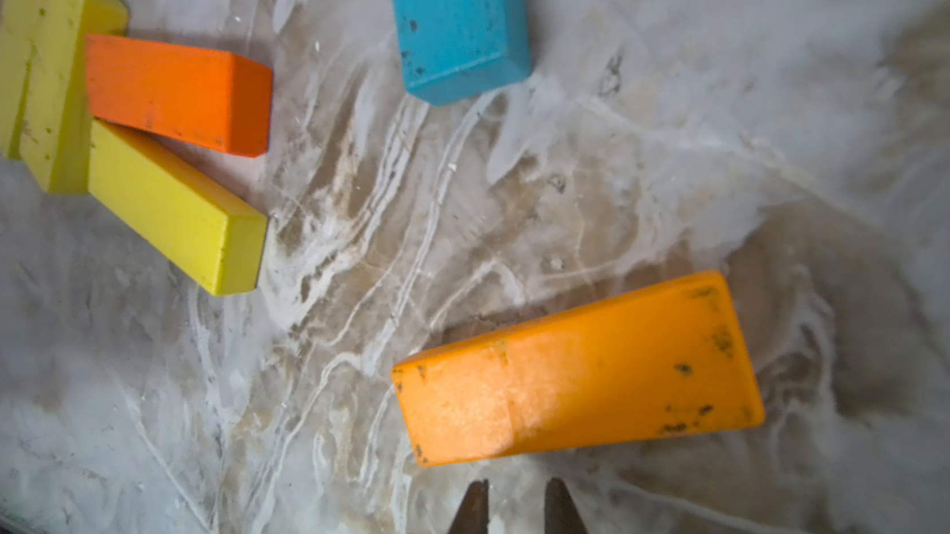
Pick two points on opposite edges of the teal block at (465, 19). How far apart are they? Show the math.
Physical size ≈ 3.1 cm
Opposite edges: (397, 27), (525, 13)
Size in pixels = √((525 − 397)² + (27 − 13)²) = 129 px
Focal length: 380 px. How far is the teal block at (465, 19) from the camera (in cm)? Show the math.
Depth = focal length × physical size ÷ size in pixels = 380 × 3.1 ÷ 129 = 9.1 cm
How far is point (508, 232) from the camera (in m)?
0.103
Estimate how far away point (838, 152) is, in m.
0.074
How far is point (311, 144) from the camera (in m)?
0.127
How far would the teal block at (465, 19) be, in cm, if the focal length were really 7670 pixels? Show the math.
Depth = focal length × physical size ÷ size in pixels = 7670 × 3.1 ÷ 129 = 184.3 cm
